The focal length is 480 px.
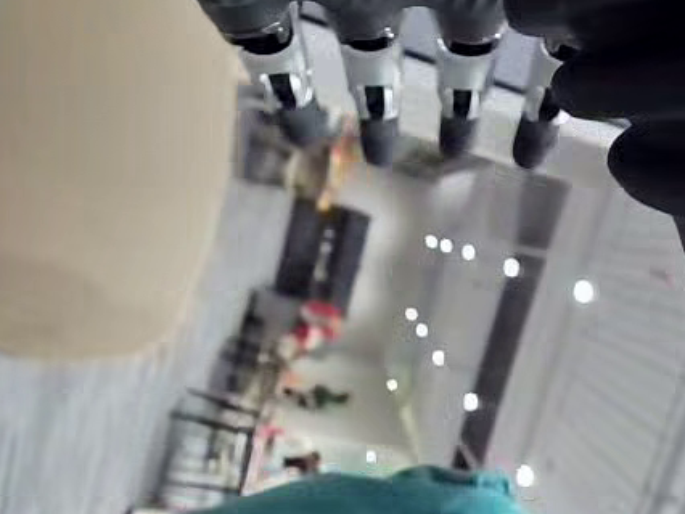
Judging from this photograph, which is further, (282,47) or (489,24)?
(282,47)

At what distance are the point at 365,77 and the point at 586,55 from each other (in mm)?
86

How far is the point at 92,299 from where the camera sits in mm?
496

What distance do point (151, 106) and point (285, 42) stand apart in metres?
0.393

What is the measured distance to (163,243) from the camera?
514mm

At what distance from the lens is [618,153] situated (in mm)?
67

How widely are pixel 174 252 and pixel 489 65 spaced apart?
17.64 inches

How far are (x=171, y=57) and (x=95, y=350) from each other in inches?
11.32

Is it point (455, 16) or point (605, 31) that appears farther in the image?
point (455, 16)

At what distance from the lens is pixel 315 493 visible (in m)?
0.224

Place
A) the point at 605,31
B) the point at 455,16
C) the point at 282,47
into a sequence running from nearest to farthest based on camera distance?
the point at 605,31 < the point at 455,16 < the point at 282,47

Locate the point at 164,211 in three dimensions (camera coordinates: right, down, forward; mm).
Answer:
(-172, -45, 507)

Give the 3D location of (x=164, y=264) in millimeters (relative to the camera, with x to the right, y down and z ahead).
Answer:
(-177, 8, 519)

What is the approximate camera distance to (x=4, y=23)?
41.6 centimetres

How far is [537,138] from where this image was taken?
0.425 feet

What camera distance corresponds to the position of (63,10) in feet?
1.392

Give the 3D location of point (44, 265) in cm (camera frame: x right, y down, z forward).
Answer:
(-26.5, 0.9, 47.5)

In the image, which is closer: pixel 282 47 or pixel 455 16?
pixel 455 16

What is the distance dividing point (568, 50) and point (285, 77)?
8.4cm

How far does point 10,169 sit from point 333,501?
1.313 ft

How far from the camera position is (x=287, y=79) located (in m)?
0.143

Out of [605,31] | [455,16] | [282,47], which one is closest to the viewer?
[605,31]

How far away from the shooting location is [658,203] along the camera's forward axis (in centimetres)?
6.1
